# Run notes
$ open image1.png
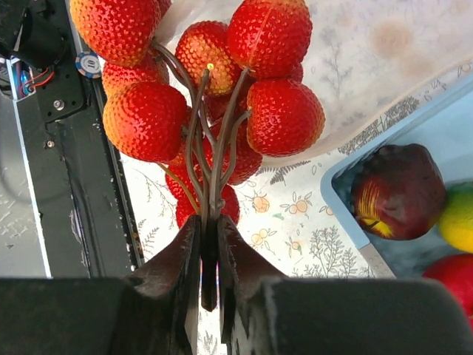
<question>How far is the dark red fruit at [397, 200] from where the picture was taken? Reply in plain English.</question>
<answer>Roughly 267 mm.</answer>
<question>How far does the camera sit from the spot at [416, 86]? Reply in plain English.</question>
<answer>Roughly 342 mm from the viewpoint.</answer>
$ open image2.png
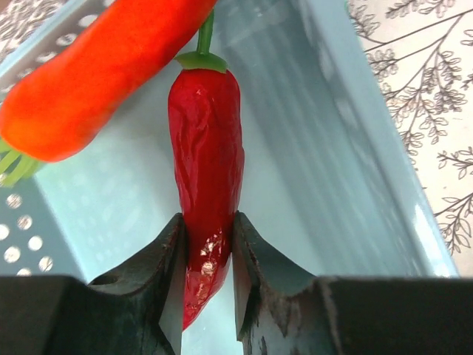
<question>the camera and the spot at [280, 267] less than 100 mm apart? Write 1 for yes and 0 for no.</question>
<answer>1</answer>
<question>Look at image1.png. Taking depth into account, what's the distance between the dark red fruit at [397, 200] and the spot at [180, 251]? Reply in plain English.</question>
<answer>Roughly 226 mm.</answer>
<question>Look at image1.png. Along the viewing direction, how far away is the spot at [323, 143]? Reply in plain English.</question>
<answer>Roughly 354 mm from the viewpoint.</answer>
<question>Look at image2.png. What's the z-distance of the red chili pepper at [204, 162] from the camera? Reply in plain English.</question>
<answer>Maybe 111 mm.</answer>
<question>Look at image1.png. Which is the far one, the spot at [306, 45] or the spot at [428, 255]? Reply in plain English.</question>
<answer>The spot at [428, 255] is further away.</answer>
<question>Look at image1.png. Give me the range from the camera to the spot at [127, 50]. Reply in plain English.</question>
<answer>Somewhere near 135 mm.</answer>
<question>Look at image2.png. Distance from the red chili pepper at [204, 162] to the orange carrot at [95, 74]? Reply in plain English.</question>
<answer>Just about 50 mm.</answer>
